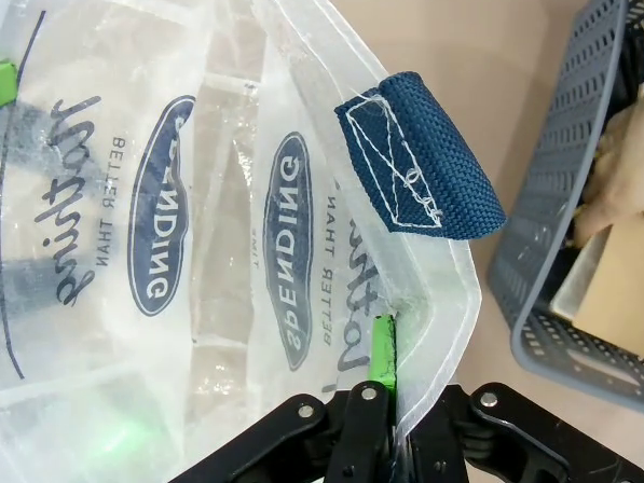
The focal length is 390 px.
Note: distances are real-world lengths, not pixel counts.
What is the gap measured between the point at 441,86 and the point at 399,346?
0.272 m

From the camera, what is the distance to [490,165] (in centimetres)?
31.1

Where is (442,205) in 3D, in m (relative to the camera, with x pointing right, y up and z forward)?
(0.029, 0.009, 0.093)

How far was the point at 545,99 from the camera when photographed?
11.66 inches

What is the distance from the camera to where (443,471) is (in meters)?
0.068

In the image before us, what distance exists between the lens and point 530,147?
30.3cm

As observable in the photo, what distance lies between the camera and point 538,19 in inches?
11.43

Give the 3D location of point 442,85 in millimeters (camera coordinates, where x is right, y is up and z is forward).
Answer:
(104, 136, 313)

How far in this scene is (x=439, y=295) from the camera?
110mm

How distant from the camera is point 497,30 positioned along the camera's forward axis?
0.986 ft

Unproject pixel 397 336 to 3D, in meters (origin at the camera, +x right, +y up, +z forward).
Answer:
(0.023, -0.029, 0.117)

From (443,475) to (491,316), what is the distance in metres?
0.277

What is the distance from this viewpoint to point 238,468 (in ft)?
0.251

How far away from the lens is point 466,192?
90mm

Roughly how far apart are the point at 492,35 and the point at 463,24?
0.028 m

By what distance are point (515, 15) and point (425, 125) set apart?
31.5 centimetres
